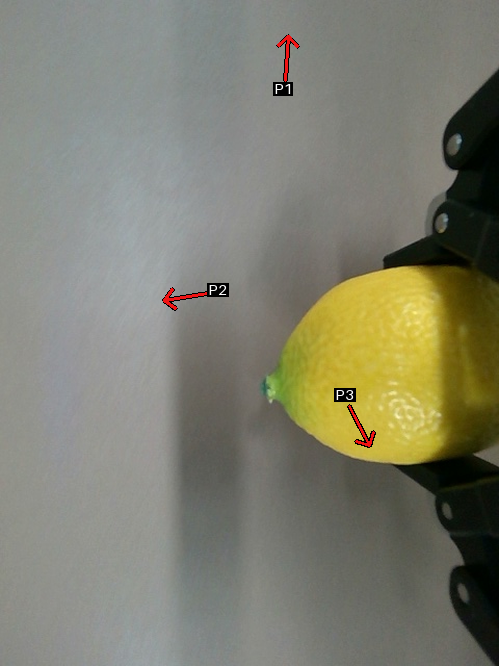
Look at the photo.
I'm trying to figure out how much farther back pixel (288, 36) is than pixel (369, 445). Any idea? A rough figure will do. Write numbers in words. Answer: six centimetres
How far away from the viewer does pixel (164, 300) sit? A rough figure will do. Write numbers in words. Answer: seventeen centimetres
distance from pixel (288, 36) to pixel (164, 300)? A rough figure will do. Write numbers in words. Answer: thirteen centimetres
